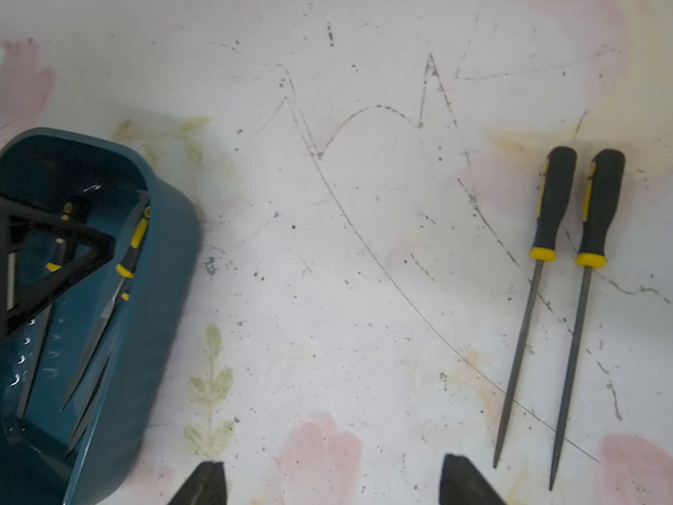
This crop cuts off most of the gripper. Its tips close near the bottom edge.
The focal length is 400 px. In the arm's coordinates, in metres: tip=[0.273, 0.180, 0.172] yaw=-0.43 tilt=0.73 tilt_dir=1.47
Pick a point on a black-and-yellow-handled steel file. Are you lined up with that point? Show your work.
Black-and-yellow-handled steel file: at (607, 169)
Going straight down, the gripper lands at: (403, 401)
Gap right in the image ~ 0.118 m
Gap up in the image ~ 0.120 m
Image right, in the arm's axes = (cos(yaw), sin(yaw)) = (cos(-0.43), sin(-0.43)) = (0.909, -0.417)
Image up, in the arm's axes = (-sin(yaw), cos(yaw)) = (0.417, 0.909)
Move = gap right * image right + gap up * image up = 0.118 * (0.909, -0.417) + 0.120 * (0.417, 0.909) = (0.157, 0.060) m
Goal = tip + move = (0.273, 0.180) + (0.157, 0.060) = (0.430, 0.240) m
Distance to move = sqrt(0.157**2 + 0.060**2) = 0.168 m
Lined up (within 0.02 m)? 0.168 >= 0.02, so no
